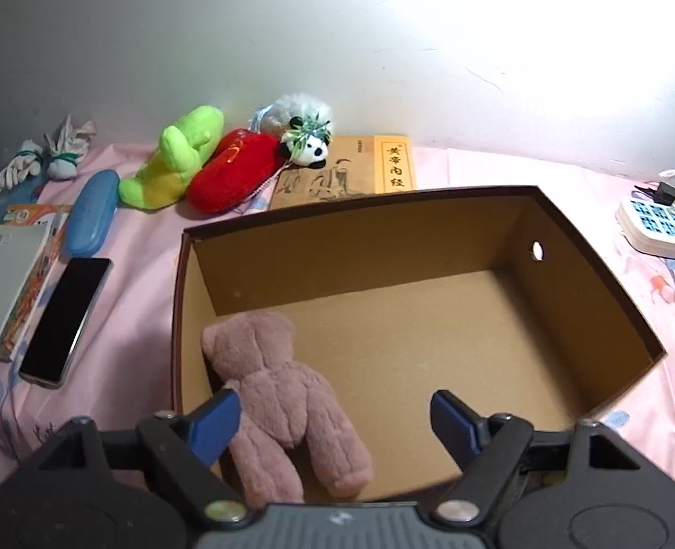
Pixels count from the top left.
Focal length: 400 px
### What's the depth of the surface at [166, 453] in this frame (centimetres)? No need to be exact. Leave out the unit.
8

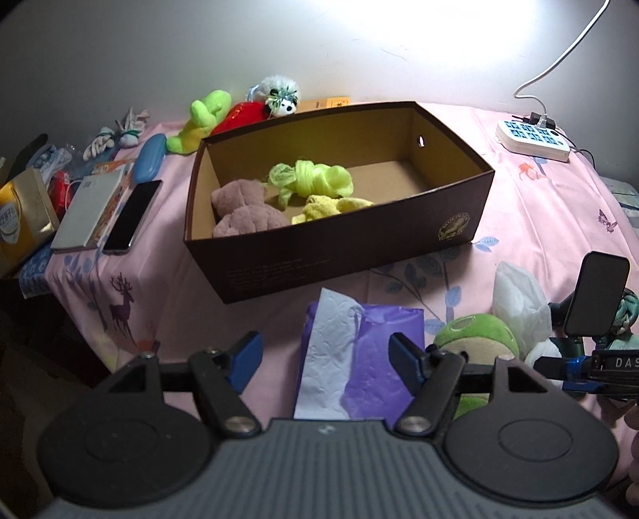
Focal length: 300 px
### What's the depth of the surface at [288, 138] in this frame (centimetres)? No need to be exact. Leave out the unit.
40

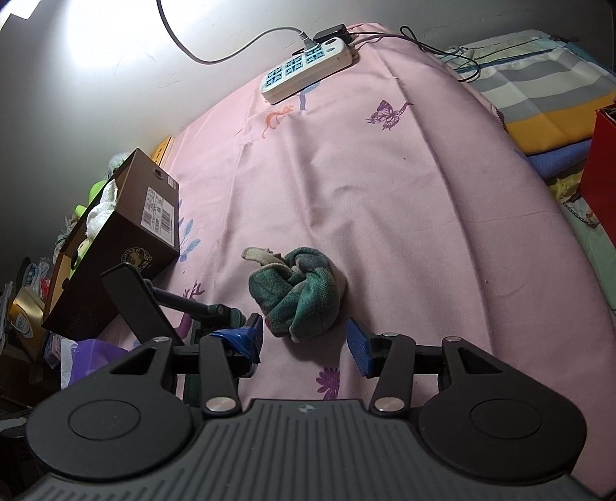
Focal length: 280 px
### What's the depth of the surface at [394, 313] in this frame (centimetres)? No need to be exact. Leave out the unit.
19

